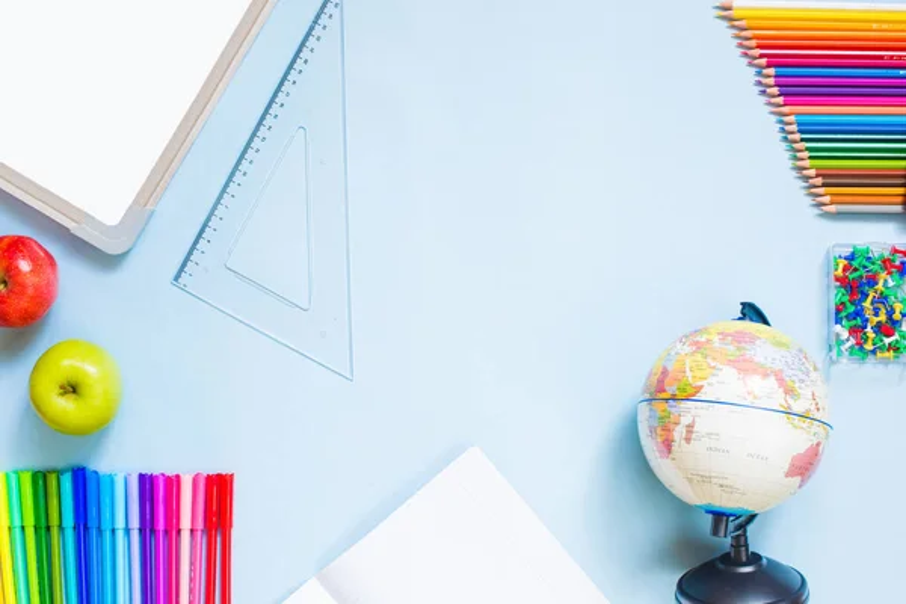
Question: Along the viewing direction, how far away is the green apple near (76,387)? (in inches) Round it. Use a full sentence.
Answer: Seen from the camera, the green apple near (76,387) lies at a depth of 43 in.

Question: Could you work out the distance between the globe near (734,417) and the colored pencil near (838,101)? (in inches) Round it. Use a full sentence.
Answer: In the real scene, the globe near (734,417) and the colored pencil near (838,101) are separated by 11 in, point to point.

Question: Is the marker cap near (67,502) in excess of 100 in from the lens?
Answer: Nope

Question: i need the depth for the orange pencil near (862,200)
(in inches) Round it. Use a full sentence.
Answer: The estimated depth of the orange pencil near (862,200) from the camera is 44 in.

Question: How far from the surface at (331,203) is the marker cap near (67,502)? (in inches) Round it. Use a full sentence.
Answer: The surface at (331,203) lies at a distance from the marker cap near (67,502) of about 12 in.

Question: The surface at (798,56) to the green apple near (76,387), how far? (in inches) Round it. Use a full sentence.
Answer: The Euclidean distance from the surface at (798,56) to the green apple near (76,387) measures 23 in.

